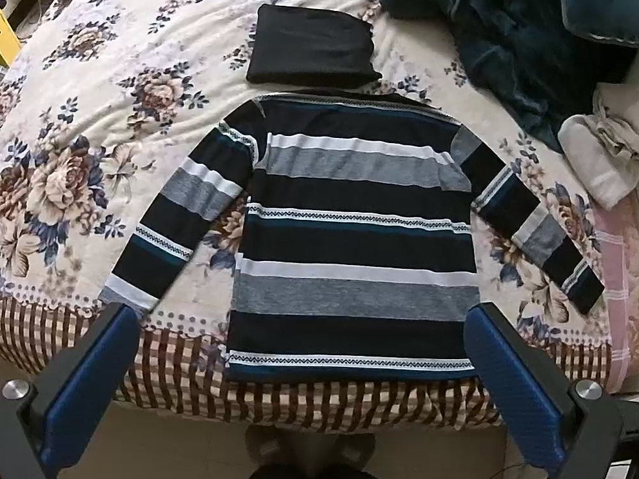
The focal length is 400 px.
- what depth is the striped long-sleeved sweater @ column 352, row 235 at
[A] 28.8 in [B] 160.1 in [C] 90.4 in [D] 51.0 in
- [A]
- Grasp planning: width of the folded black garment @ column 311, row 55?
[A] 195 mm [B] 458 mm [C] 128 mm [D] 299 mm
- [D]
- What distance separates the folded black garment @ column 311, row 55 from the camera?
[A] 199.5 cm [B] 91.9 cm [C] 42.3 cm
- [B]
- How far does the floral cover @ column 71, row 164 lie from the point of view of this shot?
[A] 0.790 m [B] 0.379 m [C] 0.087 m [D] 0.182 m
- [A]
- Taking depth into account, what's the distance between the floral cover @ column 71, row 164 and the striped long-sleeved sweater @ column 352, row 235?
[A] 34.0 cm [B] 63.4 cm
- [B]
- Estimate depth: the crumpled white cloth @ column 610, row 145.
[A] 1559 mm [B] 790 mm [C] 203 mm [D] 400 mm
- [B]
